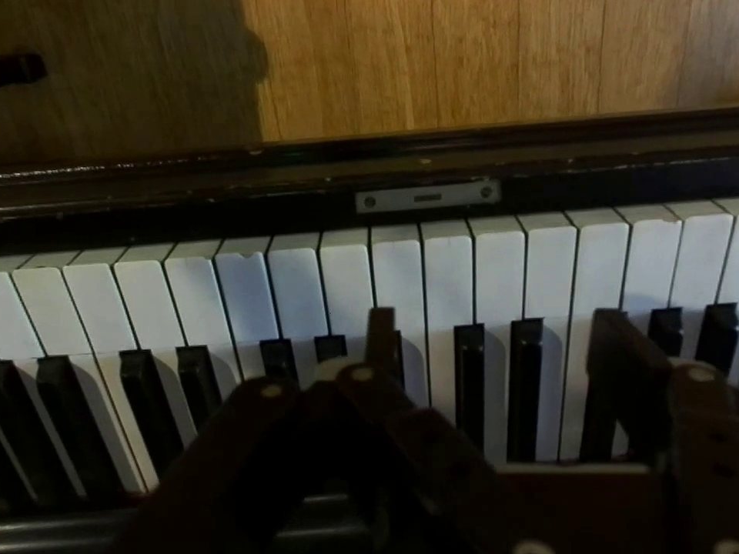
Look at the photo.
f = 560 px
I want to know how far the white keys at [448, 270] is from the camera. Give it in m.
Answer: Roughly 0.265 metres
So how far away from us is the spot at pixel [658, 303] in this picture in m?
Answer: Roughly 0.273 metres
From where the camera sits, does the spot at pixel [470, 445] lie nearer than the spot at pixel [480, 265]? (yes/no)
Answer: Yes
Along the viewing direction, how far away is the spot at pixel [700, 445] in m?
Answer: Roughly 0.091 metres
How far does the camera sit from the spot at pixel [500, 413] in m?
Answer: Roughly 0.305 metres
